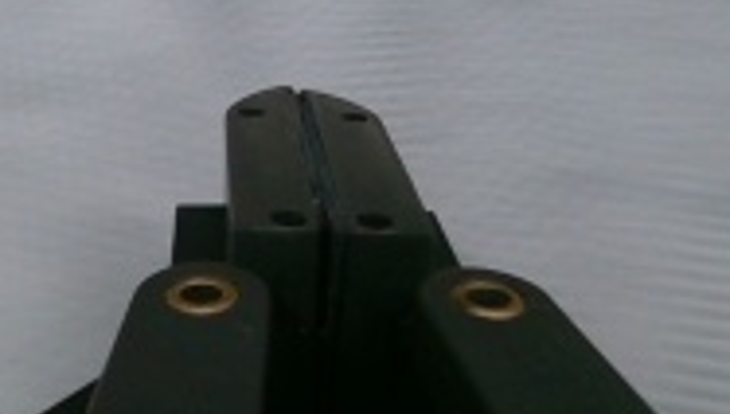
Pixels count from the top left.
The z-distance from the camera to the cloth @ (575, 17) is 190 millimeters.
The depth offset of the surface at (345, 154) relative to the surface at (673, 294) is -68 millimeters.
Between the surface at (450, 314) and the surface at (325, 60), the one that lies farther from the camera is the surface at (325, 60).
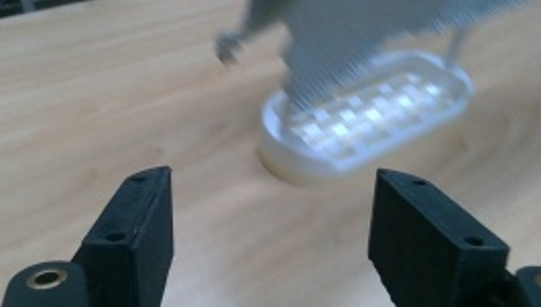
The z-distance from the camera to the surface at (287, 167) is 260 millimeters.
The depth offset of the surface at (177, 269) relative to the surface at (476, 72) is -175 millimeters.
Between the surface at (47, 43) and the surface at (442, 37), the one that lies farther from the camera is the surface at (442, 37).
